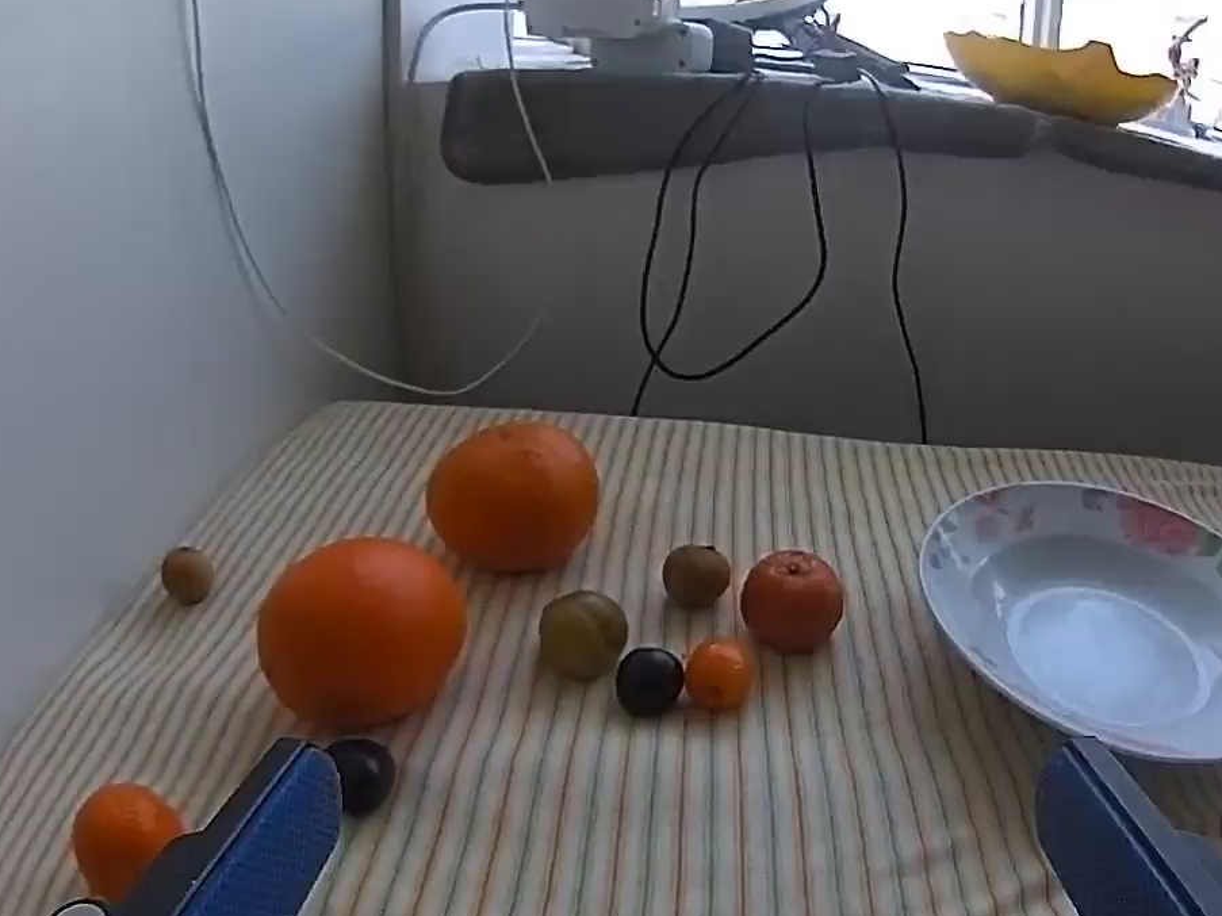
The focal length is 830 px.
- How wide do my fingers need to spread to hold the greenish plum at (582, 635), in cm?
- Approximately 3.3 centimetres.
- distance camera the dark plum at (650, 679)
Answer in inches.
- Approximately 11.2 inches.
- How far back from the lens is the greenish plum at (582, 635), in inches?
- Approximately 11.6 inches.
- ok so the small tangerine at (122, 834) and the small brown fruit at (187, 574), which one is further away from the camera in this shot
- The small brown fruit.
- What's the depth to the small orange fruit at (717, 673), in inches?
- Approximately 11.2 inches.
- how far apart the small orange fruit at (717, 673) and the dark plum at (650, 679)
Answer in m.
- Approximately 0.024 metres.
